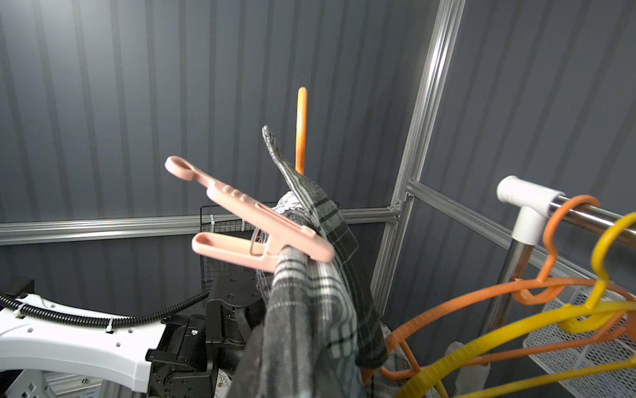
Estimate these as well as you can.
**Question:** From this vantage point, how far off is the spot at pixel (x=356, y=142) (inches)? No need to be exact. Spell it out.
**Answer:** Thirty inches.

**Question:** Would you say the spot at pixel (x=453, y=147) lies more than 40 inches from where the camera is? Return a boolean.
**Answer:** False

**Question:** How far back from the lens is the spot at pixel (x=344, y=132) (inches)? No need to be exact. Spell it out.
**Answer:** Twenty-nine inches.

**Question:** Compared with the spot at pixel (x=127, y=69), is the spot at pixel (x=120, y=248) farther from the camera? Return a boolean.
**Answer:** True

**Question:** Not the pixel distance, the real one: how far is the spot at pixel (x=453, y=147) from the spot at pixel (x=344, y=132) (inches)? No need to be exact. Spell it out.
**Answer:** Eleven inches.

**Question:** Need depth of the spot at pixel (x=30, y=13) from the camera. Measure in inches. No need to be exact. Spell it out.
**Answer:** Sixteen inches.

